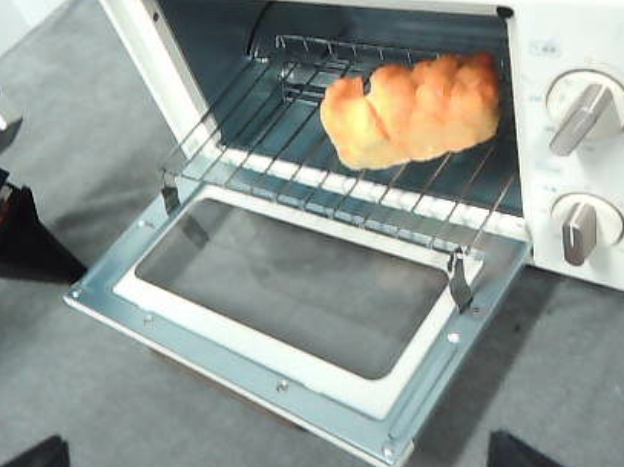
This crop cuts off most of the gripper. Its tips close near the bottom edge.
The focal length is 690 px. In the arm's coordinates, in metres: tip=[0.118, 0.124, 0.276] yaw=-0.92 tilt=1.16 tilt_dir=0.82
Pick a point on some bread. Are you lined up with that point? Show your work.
Bread: at (434, 109)
Where the gripper would land if lowered straight down: below the picture
Error right in the picture ≈ 0.046 m
Error up in the picture ≈ 0.288 m
Picture right, in the arm's axes = (cos(yaw), sin(yaw)) = (cos(-0.92), sin(-0.92)) = (0.606, -0.796)
Picture up, in the arm's axes = (-sin(yaw), cos(yaw)) = (0.796, 0.606)
Move = error right × picture right + error up × picture up = 0.046 × (0.606, -0.796) + 0.288 × (0.796, 0.606) = (0.257, 0.138) m
Target = tip + move = (0.118, 0.124) + (0.257, 0.138) = (0.375, 0.262) m
Distance to move = √(0.257² + 0.138²) = 0.292 m
Lined up (within 0.02 m)? 0.292 ≥ 0.02, so no
